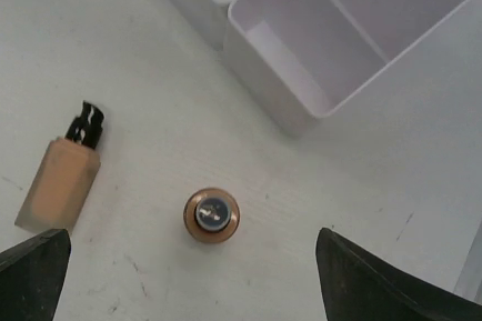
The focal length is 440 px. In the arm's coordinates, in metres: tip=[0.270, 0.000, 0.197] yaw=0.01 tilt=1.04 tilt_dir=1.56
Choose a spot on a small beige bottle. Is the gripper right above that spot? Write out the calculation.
Small beige bottle: at (210, 216)
Going straight down, the gripper lands at: (193, 249)
Gap right in the image ≈ 0.009 m
Gap up in the image ≈ 0.016 m
Image right, in the arm's axes = (cos(yaw), sin(yaw)) = (cos(0.01), sin(0.01)) = (1.000, 0.010)
Image up, in the arm's axes = (-sin(yaw), cos(yaw)) = (-0.010, 1.000)
Move = gap right × image right + gap up × image up = 0.009 × (1.000, 0.010) + 0.016 × (-0.010, 1.000) = (0.009, 0.016) m
New position = tip + move = (0.270, 0.000) + (0.009, 0.016) = (0.279, 0.016) m
Distance to move = √(0.009² + 0.016²) = 0.018 m
Lined up (within 0.02 m)? 0.018 < 0.02, so yes
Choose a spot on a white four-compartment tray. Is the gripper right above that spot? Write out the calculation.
White four-compartment tray: at (271, 96)
Going straight down, the gripper lands at: (193, 249)
Gap right in the image ≈ 0.054 m
Gap up in the image ≈ 0.107 m
Image right, in the arm's axes = (cos(yaw), sin(yaw)) = (cos(0.01), sin(0.01)) = (1.000, 0.010)
Image up, in the arm's axes = (-sin(yaw), cos(yaw)) = (-0.010, 1.000)
Move = gap right × image right + gap up × image up = 0.054 × (1.000, 0.010) + 0.107 × (-0.010, 1.000) = (0.053, 0.108) m
New position = tip + move = (0.270, 0.000) + (0.053, 0.108) = (0.323, 0.108) m
Distance to move = √(0.053² + 0.108²) = 0.120 m
Lined up (within 0.02 m)? 0.120 ≥ 0.02, so no
